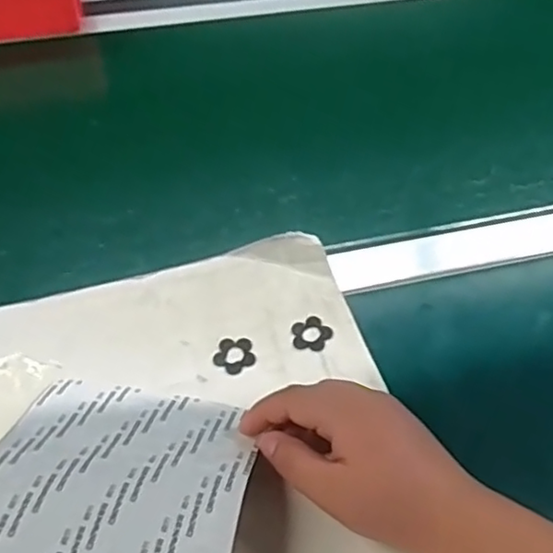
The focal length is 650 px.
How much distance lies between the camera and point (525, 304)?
1.447ft

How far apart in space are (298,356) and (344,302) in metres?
0.054

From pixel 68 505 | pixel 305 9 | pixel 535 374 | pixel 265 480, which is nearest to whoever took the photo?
pixel 68 505

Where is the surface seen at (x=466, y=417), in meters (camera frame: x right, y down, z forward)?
(0.118, 0.087, 0.393)

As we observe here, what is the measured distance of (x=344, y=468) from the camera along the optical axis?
0.313 m

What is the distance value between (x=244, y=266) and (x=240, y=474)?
0.582 feet

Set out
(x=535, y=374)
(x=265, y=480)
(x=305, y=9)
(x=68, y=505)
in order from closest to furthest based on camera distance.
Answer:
(x=68, y=505) < (x=265, y=480) < (x=535, y=374) < (x=305, y=9)

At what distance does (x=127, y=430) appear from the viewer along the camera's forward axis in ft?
1.171

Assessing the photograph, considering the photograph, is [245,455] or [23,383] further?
[23,383]

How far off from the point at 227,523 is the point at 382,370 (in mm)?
153

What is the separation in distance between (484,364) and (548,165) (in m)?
0.237

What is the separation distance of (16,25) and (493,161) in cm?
51.3

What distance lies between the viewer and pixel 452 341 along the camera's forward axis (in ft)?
1.403

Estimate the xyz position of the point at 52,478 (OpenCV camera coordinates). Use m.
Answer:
(-0.110, 0.100, 0.324)

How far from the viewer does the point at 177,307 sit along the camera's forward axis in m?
0.447

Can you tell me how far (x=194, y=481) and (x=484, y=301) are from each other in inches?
9.44

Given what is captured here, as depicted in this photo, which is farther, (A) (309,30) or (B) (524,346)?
(A) (309,30)

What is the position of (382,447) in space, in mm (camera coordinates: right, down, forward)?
(54, 85, 320)

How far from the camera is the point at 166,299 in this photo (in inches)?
17.82

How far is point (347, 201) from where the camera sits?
52.7cm

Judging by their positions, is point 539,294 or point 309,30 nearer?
point 539,294

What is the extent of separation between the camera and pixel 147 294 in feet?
1.491

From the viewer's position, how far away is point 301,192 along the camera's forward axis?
0.535 metres
